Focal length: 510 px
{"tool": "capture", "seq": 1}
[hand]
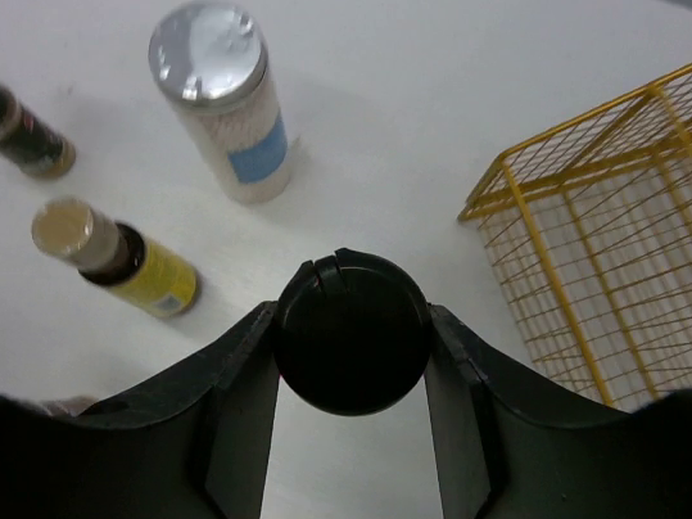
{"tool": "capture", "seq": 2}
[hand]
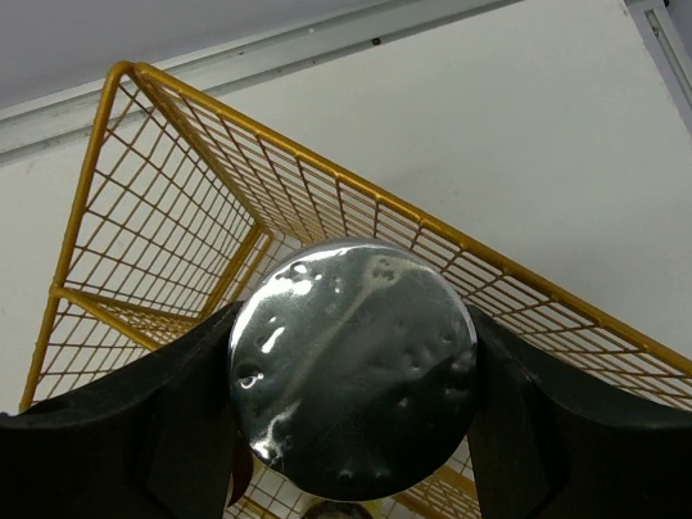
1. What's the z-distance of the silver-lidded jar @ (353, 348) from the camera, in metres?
0.111 m
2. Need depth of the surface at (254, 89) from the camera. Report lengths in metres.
0.397 m
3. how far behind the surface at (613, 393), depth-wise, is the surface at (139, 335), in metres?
0.090 m
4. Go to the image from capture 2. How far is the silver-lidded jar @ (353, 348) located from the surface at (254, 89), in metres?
0.333 m
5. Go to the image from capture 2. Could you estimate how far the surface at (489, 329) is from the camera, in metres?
0.118 m
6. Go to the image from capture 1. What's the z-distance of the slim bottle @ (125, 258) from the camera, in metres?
0.259 m
